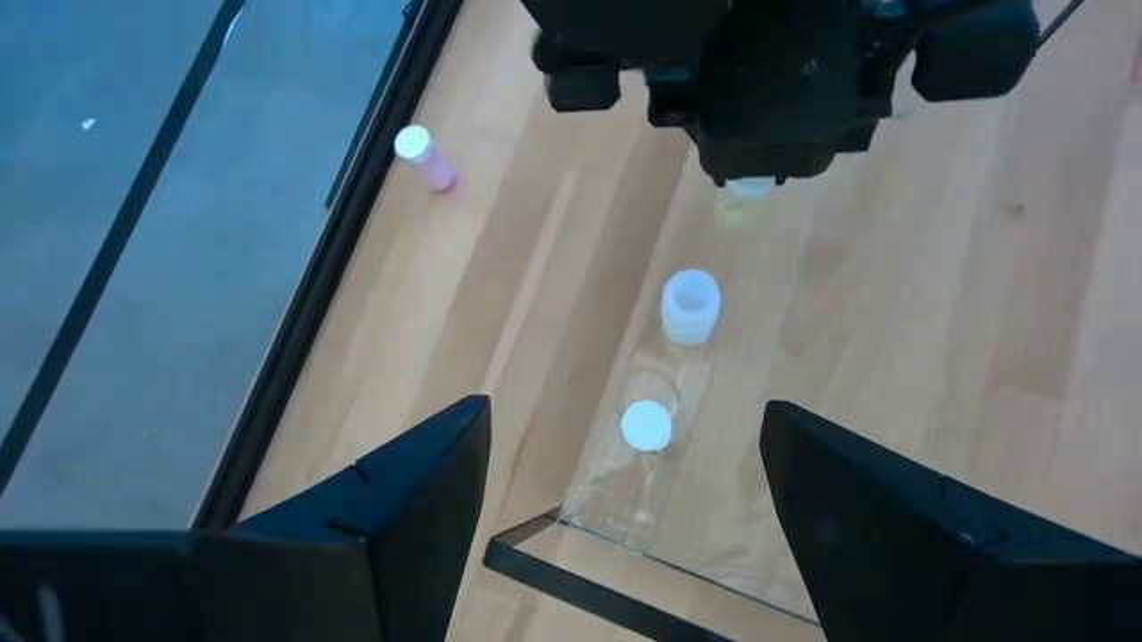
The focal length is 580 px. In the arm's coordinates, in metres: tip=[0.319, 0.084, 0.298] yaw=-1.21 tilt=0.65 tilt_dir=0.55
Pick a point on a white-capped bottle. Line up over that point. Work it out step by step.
White-capped bottle: at (646, 428)
Where the gripper would land: (653, 477)
Offset right in the image ≈ -0.002 m
Offset up in the image ≈ 0.023 m
Image right, in the arm's axes = (cos(yaw), sin(yaw)) = (cos(-1.21), sin(-1.21)) = (0.353, -0.936)
Image up, in the arm's axes = (-sin(yaw), cos(yaw)) = (0.936, 0.353)
Move = offset right * image right + offset up * image up = -0.002 * (0.353, -0.936) + 0.023 * (0.936, 0.353) = (0.021, 0.010) m
New position = tip + move = (0.319, 0.084) + (0.021, 0.010) = (0.340, 0.094) m
Length of the move = sqrt(0.021^2 + 0.010^2) = 0.023 m
Lined up to begin with (within 0.02 m)? 0.023 >= 0.02, so no
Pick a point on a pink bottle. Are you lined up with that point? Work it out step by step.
Pink bottle: at (425, 159)
Where the gripper would land: (653, 477)
Offset right in the image ≈ -0.160 m
Offset up in the image ≈ 0.229 m
Image right, in the arm's axes = (cos(yaw), sin(yaw)) = (cos(-1.21), sin(-1.21)) = (0.353, -0.936)
Image up, in the arm's axes = (-sin(yaw), cos(yaw)) = (0.936, 0.353)
Move = offset right * image right + offset up * image up = -0.160 * (0.353, -0.936) + 0.229 * (0.936, 0.353) = (0.158, 0.231) m
New position = tip + move = (0.319, 0.084) + (0.158, 0.231) = (0.477, 0.315) m
Length of the move = sqrt(0.158^2 + 0.231^2) = 0.280 m
Lined up (within 0.02 m)? 0.280 >= 0.02, so no
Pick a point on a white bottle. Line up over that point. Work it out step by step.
White bottle: at (689, 305)
Where the gripper would land: (653, 477)
Offset right in the image ≈ 0.024 m
Offset up in the image ≈ 0.089 m
Image right, in the arm's axes = (cos(yaw), sin(yaw)) = (cos(-1.21), sin(-1.21)) = (0.353, -0.936)
Image up, in the arm's axes = (-sin(yaw), cos(yaw)) = (0.936, 0.353)
Move = offset right * image right + offset up * image up = 0.024 * (0.353, -0.936) + 0.089 * (0.936, 0.353) = (0.092, 0.009) m
New position = tip + move = (0.319, 0.084) + (0.092, 0.009) = (0.411, 0.093) m
Length of the move = sqrt(0.092^2 + 0.009^2) = 0.092 m
Lined up to begin with (within 0.02 m)? 0.092 >= 0.02, so no
